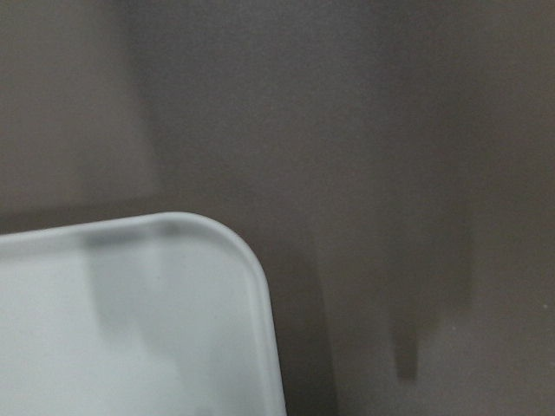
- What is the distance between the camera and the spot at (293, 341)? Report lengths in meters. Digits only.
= 0.167
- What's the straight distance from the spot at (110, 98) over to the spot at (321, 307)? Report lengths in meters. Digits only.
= 0.120
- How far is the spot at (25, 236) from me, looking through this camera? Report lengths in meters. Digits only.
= 0.164
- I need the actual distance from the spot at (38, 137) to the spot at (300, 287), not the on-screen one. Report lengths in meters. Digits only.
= 0.122
